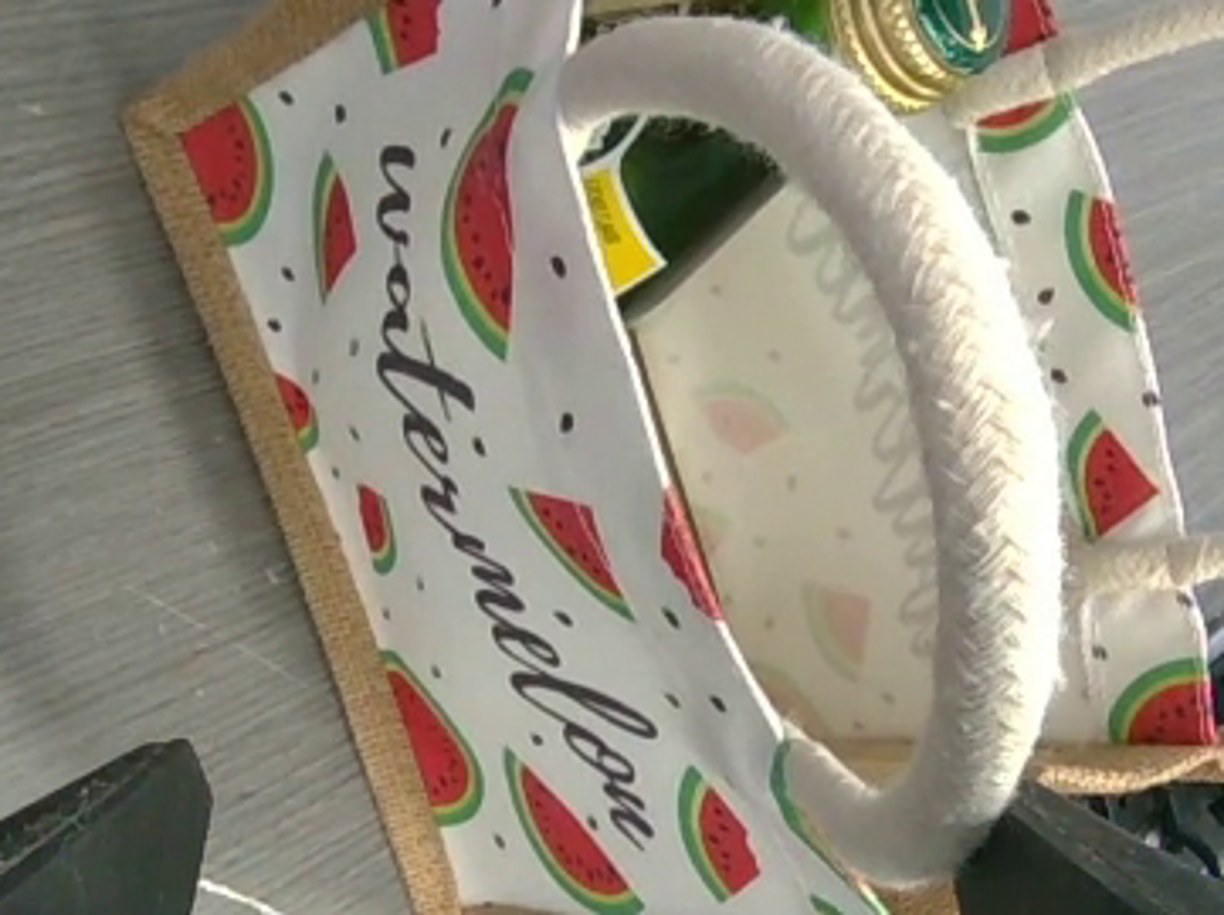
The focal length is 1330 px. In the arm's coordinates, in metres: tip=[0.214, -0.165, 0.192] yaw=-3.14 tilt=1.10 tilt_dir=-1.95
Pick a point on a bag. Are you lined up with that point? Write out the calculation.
Bag: pixel (598, 787)
Where the gripper would land if lowered straight down: (89, 754)
Error right in the image ≈ 0.081 m
Error up in the image ≈ -0.005 m
Image right, in the arm's axes = (cos(yaw), sin(yaw)) = (cos(-3.14), sin(-3.14)) = (-1.000, -0.002)
Image up, in the arm's axes = (-sin(yaw), cos(yaw)) = (0.002, -1.000)
Move = error right × image right + error up × image up = 0.081 × (-1.000, -0.002) + (-0.005) × (0.002, -1.000) = (-0.081, 0.005) m
Goal = tip + move = (0.214, -0.165) + (-0.081, 0.005) = (0.133, -0.160) m
Distance to move = √((-0.081)² + 0.005²) = 0.081 m
Lined up (within 0.02 m)? 0.081 ≥ 0.02, so no
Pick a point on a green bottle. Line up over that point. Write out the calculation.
Green bottle: pixel (906, 5)
Where the gripper would land if lowered straight down: (89, 754)
Error right in the image ≈ 0.058 m
Error up in the image ≈ 0.112 m
Image right, in the arm's axes = (cos(yaw), sin(yaw)) = (cos(-3.14), sin(-3.14)) = (-1.000, -0.002)
Image up, in the arm's axes = (-sin(yaw), cos(yaw)) = (0.002, -1.000)
Move = error right × image right + error up × image up = 0.058 × (-1.000, -0.002) + 0.112 × (0.002, -1.000) = (-0.058, -0.112) m
Goal = tip + move = (0.214, -0.165) + (-0.058, -0.112) = (0.156, -0.277) m
Distance to move = √((-0.058)² + (-0.112)²) = 0.126 m
Lined up to begin with (within 0.02 m)? 0.126 ≥ 0.02, so no
